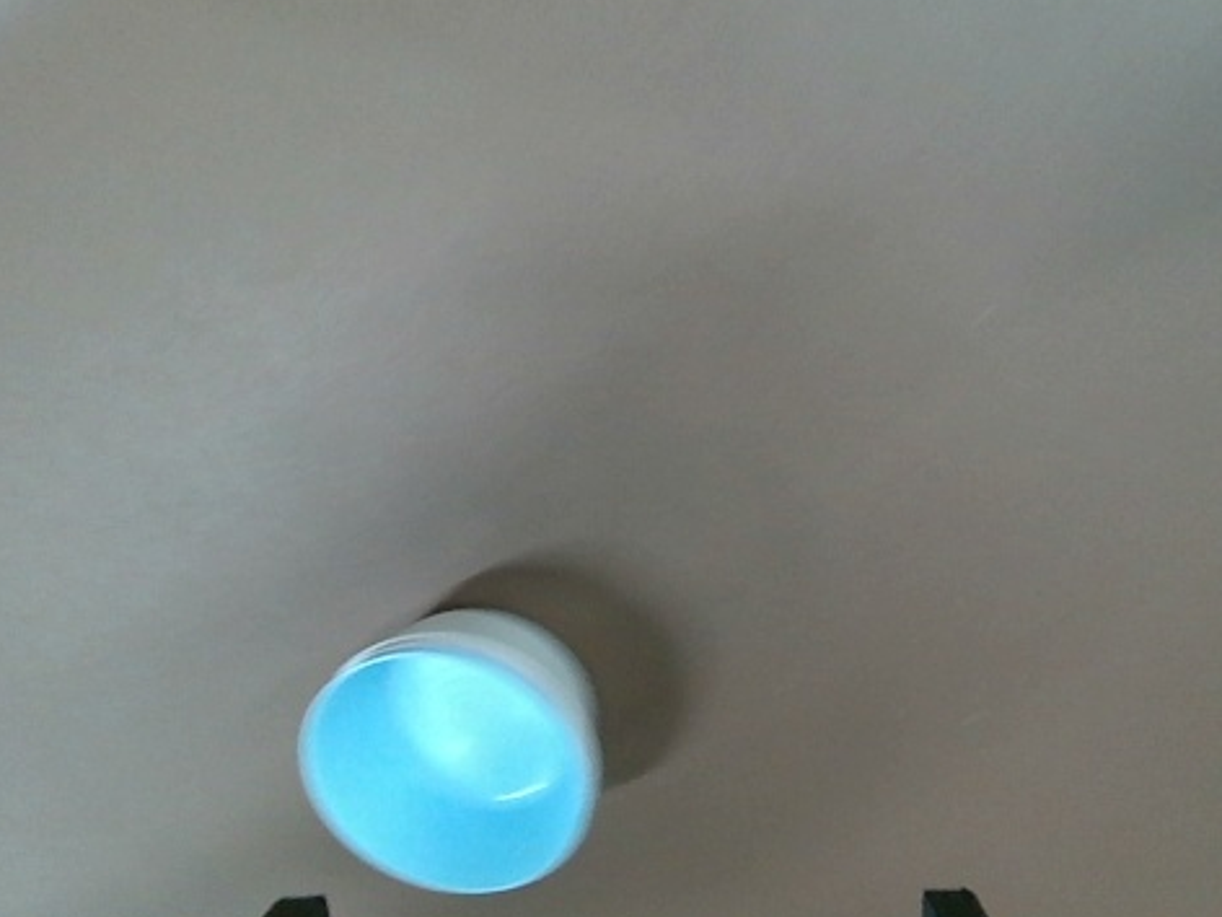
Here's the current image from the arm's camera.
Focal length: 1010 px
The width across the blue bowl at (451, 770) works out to 11.2 cm.
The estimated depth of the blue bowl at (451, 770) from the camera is 42.1 cm.
